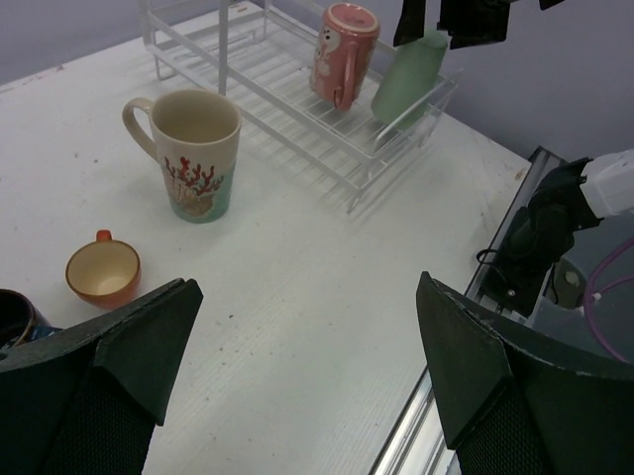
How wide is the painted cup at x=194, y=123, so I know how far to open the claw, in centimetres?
10.1

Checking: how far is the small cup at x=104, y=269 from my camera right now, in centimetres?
39.8

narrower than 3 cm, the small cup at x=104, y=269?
No

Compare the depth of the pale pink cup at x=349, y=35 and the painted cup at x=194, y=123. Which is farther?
pale pink cup

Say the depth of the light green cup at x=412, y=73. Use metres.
0.543

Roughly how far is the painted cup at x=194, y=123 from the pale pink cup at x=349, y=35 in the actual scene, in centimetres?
25.1

